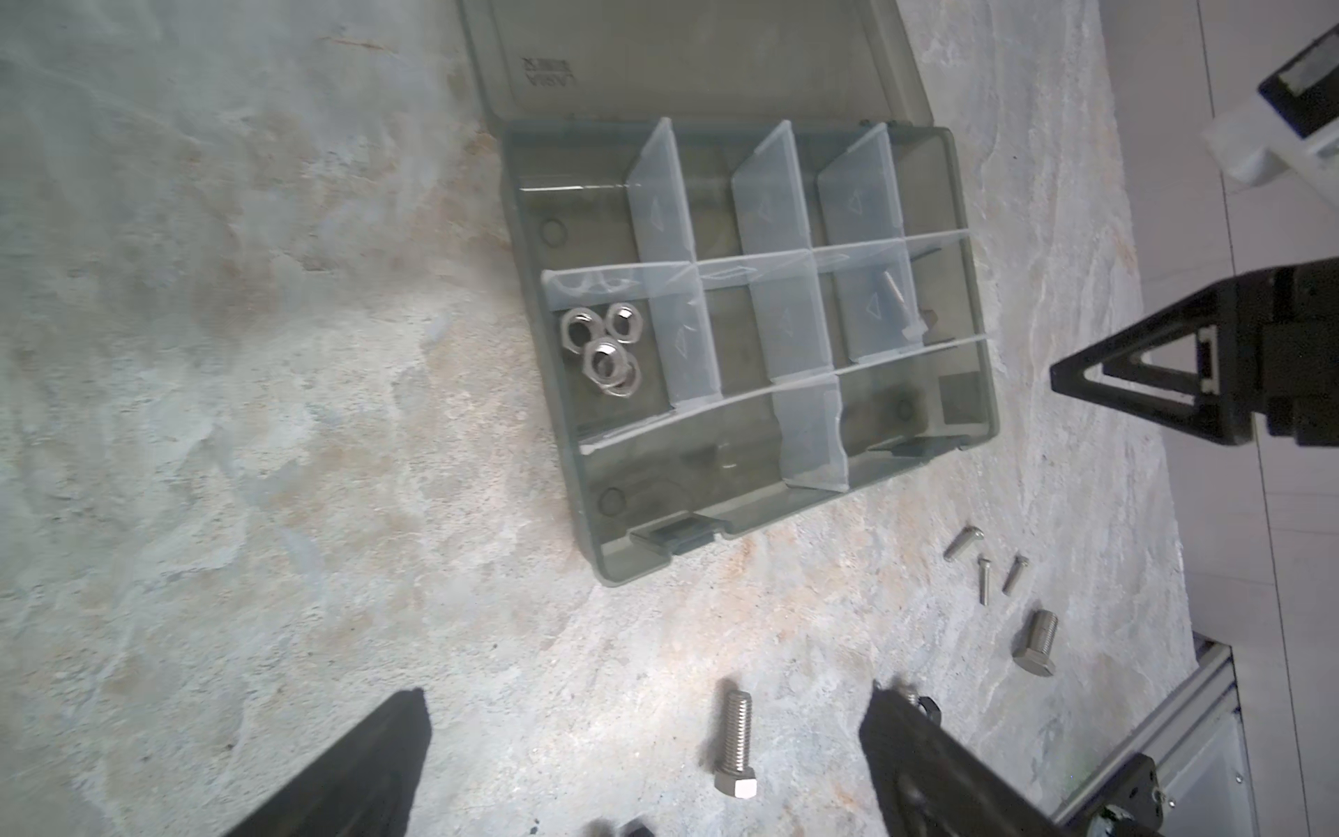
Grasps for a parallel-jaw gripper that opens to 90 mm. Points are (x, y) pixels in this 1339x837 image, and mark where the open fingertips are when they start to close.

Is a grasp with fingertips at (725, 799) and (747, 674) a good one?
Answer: Yes

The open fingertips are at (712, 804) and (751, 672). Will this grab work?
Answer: Yes

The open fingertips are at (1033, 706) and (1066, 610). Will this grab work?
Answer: No

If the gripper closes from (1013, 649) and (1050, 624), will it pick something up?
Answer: No

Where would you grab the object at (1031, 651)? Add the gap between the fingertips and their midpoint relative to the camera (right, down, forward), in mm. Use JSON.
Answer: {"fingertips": [[1018, 692], [1052, 595]], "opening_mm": 89, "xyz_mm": [343, 164, 413]}

